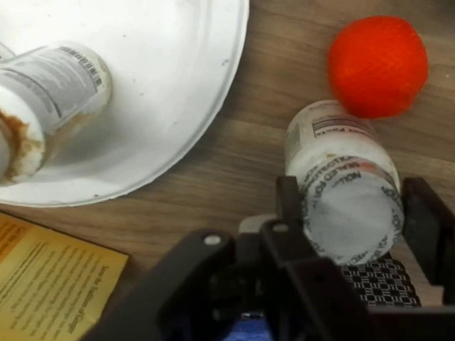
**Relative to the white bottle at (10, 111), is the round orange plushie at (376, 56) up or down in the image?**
up

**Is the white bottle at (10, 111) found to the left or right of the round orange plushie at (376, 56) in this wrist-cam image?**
left

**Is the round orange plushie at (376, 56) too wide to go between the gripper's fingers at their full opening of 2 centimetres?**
yes

